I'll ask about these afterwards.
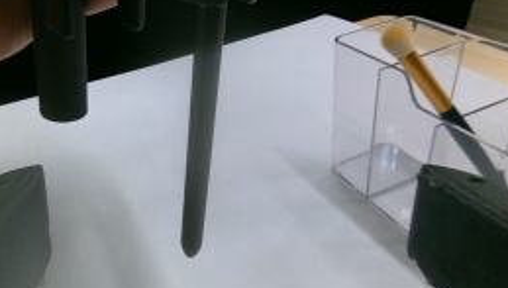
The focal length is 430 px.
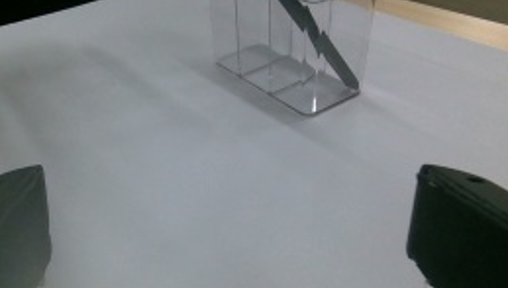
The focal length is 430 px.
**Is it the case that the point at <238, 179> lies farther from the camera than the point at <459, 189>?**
yep

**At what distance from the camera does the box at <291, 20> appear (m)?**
0.292 metres

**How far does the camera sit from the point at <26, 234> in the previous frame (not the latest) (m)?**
0.068 metres

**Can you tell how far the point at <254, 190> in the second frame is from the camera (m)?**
0.260 metres

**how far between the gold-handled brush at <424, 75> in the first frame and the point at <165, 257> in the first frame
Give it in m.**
0.177 metres

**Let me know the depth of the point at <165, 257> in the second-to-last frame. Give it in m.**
0.263 metres

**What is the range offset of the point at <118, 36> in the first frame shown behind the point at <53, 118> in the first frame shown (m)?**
0.599 metres

